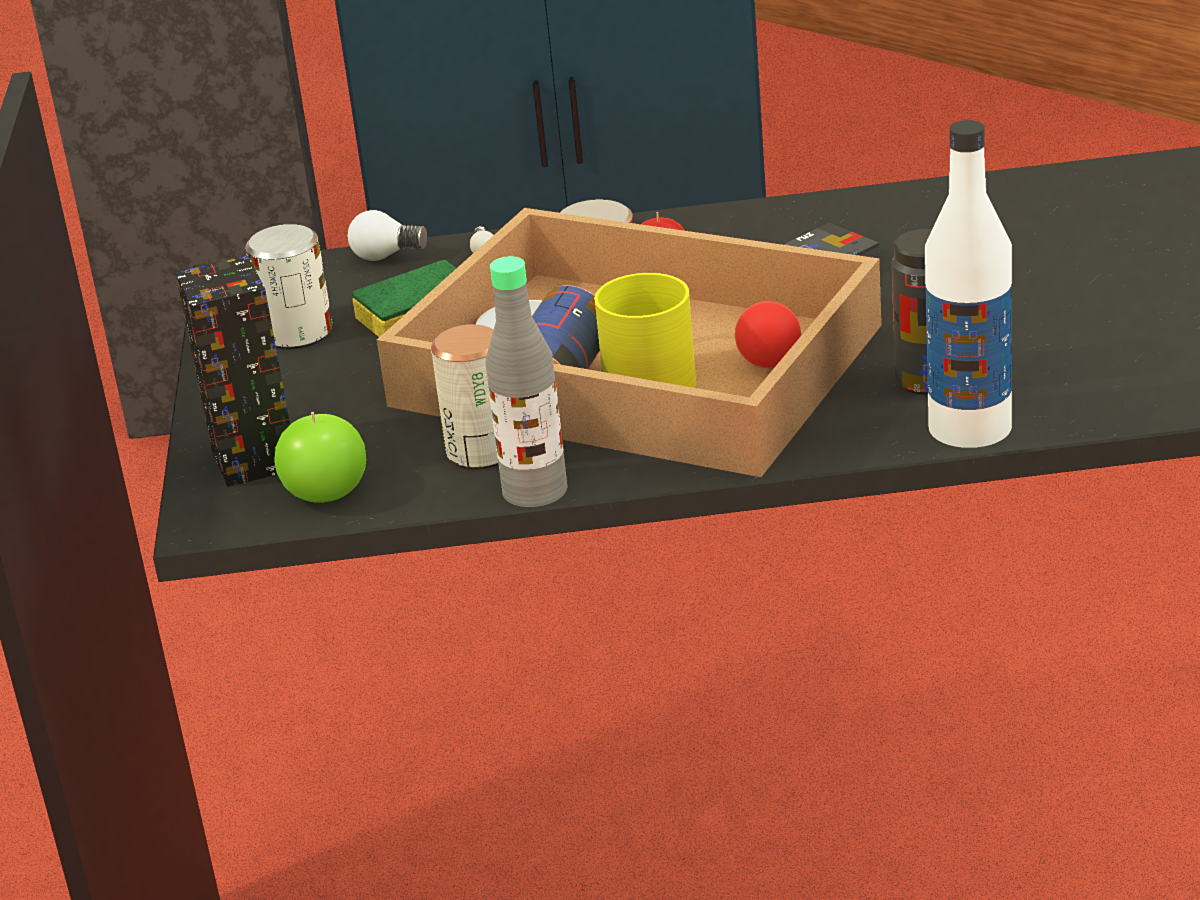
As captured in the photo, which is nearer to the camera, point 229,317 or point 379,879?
point 229,317

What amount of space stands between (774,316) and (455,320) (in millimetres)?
333

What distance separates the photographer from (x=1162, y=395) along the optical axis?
2231 millimetres

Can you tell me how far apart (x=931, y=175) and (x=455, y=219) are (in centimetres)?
114.7

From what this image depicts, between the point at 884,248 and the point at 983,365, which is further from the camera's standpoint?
the point at 884,248

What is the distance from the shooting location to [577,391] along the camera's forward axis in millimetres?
2221

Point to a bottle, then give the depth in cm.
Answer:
[523, 395], 210.3 cm

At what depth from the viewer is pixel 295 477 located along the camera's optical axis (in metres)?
2.16

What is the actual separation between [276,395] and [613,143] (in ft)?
6.43

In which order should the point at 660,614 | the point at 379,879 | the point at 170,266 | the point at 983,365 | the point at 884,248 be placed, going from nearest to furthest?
the point at 983,365 < the point at 884,248 < the point at 379,879 < the point at 660,614 < the point at 170,266

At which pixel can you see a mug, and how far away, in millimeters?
[646, 328], 2243 millimeters

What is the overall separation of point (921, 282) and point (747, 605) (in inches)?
57.29

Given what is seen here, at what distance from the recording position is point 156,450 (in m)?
4.16

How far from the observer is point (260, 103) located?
389.3cm

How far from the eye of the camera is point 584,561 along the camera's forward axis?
3743 millimetres

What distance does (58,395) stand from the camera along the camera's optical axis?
2471mm

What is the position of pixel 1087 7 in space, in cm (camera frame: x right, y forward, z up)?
(101.3, 496.6, 91.9)

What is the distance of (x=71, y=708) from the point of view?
234.8 centimetres

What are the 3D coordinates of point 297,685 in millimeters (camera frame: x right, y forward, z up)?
(-447, 3532, -348)
